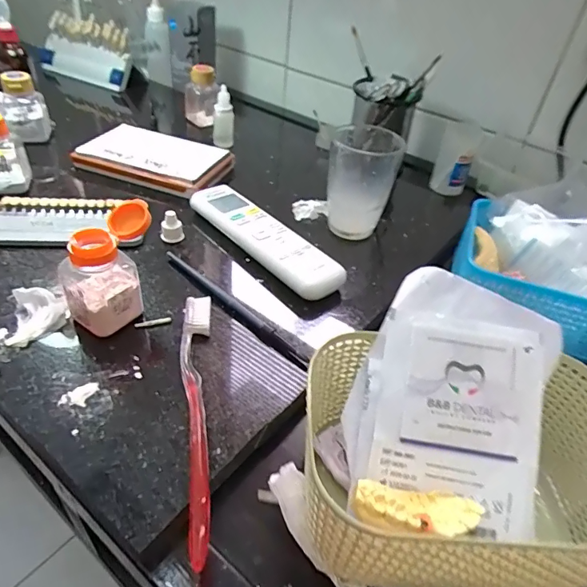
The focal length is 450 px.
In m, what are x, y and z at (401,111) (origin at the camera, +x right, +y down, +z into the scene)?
(0.136, -0.230, 0.571)

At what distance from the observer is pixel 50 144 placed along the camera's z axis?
1.850ft

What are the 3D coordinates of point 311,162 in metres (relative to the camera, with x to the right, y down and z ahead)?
(0.025, -0.184, 0.638)

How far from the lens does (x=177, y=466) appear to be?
25.7 cm

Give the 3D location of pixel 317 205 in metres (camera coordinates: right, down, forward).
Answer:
(0.025, -0.095, 0.484)

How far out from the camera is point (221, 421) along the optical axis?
11.08 inches

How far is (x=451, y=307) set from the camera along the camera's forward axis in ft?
0.870

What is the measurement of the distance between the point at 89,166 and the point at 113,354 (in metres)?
0.288

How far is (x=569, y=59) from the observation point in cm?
51.7

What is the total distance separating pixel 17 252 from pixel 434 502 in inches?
14.75

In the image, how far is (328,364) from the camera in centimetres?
27.0

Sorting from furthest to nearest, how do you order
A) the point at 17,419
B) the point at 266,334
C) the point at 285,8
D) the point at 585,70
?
the point at 285,8, the point at 585,70, the point at 266,334, the point at 17,419

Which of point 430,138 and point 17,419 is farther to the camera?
point 430,138

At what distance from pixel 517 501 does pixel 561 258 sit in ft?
0.756

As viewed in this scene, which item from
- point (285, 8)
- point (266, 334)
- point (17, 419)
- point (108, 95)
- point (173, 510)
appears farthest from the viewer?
point (285, 8)

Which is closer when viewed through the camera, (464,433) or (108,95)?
(464,433)

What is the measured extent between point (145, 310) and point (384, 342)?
18.8 cm

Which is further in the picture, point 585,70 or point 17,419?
point 585,70

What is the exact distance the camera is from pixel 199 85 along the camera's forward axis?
60.0 cm

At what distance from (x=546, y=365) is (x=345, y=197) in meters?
0.239

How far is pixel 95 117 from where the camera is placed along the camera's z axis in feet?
2.859

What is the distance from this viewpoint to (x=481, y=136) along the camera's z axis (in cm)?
54.8

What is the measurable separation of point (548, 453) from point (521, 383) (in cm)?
7.0
